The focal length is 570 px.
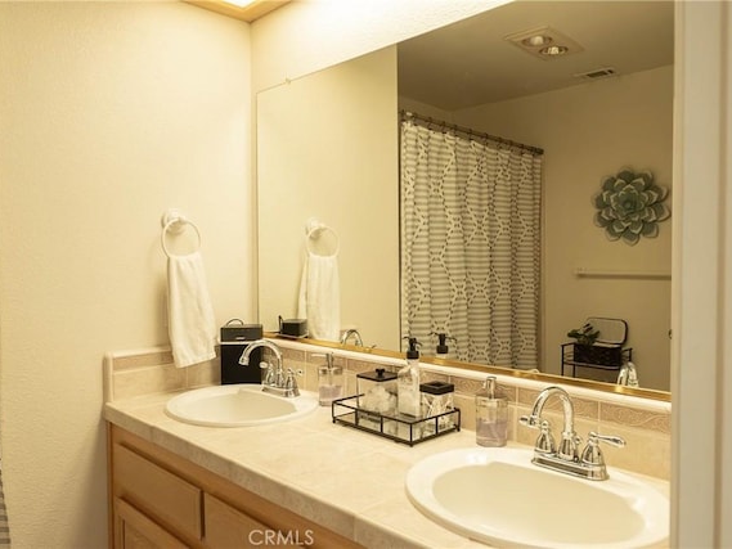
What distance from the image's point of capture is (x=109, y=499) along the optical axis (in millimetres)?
1845

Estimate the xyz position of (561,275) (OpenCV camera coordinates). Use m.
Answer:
(0.47, 0.00, 1.36)

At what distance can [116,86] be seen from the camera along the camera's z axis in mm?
1858

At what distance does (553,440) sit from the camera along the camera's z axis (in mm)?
1212

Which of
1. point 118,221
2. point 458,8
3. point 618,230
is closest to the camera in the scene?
point 618,230

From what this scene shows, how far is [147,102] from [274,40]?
531 millimetres

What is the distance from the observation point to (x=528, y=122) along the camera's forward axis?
1.41 meters

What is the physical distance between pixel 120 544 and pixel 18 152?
122 cm

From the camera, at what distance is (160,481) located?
5.12 ft

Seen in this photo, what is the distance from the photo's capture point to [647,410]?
115 cm

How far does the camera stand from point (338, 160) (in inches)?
76.1

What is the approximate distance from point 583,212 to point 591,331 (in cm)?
28

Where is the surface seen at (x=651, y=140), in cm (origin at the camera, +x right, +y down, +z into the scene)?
(61, -29, 119)

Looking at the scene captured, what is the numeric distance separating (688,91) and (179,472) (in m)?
1.45

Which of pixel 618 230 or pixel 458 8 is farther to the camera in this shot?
pixel 458 8

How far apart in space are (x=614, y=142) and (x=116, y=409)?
1.59 metres

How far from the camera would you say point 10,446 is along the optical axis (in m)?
1.67

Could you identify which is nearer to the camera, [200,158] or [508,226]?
[508,226]

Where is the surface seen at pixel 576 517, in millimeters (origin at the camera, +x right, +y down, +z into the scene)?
(413, 476, 1096)

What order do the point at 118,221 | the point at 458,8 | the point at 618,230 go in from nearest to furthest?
the point at 618,230
the point at 458,8
the point at 118,221

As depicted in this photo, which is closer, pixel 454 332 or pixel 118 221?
pixel 454 332

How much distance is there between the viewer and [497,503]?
3.93 ft

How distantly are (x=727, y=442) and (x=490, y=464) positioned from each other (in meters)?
0.85
